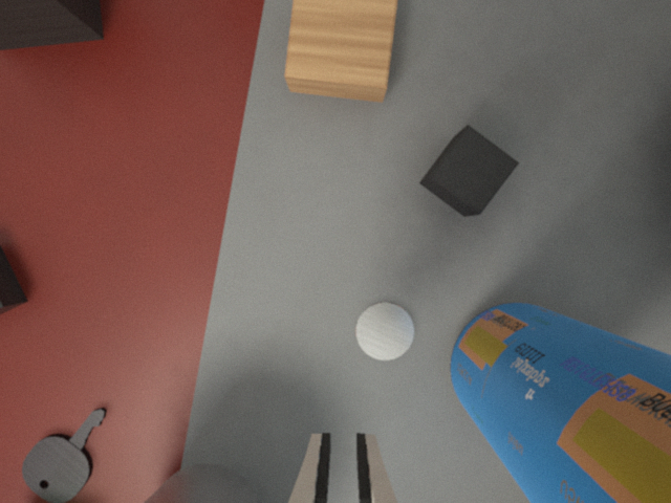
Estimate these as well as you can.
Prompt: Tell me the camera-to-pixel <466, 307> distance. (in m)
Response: About 0.186 meters.

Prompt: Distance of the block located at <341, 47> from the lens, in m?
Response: About 0.163 meters.

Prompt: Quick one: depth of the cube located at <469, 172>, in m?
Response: About 0.160 meters.

